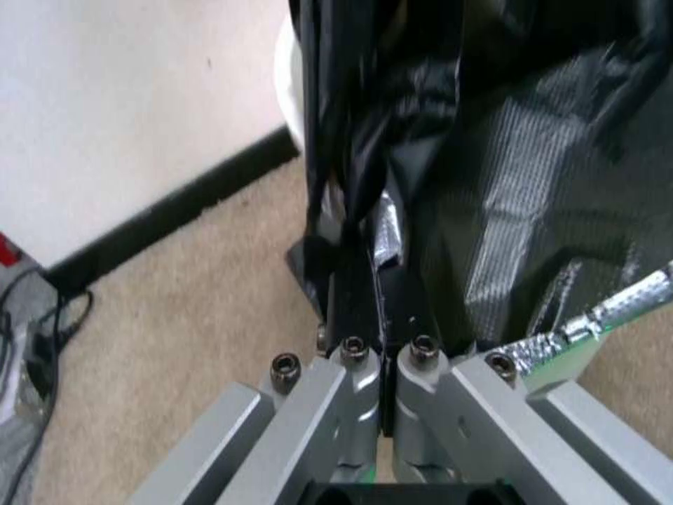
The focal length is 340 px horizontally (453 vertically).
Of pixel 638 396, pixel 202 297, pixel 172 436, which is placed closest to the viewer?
pixel 638 396

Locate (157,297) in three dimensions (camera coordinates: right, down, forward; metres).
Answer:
(-0.280, 0.053, 0.528)

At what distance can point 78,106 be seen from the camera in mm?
453

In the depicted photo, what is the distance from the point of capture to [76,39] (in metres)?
0.415

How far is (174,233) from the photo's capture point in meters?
0.589

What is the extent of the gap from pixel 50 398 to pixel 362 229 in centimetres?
56.1

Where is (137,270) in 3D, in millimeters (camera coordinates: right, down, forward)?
(-336, 23, 570)

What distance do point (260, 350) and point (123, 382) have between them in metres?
0.204

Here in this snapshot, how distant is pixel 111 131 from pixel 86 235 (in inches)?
6.04

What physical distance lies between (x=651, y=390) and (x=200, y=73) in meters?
0.583

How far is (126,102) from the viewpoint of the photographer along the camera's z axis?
1.540ft

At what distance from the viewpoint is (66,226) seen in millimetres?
532

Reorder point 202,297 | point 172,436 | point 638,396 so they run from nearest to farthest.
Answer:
point 638,396
point 172,436
point 202,297

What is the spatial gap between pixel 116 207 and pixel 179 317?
0.180m

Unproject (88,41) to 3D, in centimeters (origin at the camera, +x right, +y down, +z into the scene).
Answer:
(-30.9, -19.5, 42.0)

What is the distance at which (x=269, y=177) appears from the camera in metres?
0.591

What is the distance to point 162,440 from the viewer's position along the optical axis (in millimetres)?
413

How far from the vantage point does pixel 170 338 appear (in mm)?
484

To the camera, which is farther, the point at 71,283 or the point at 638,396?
the point at 71,283

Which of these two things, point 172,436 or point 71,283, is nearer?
point 172,436

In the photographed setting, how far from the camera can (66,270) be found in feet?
1.854

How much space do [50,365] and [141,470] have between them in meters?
0.236

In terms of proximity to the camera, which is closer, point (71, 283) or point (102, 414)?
point (102, 414)
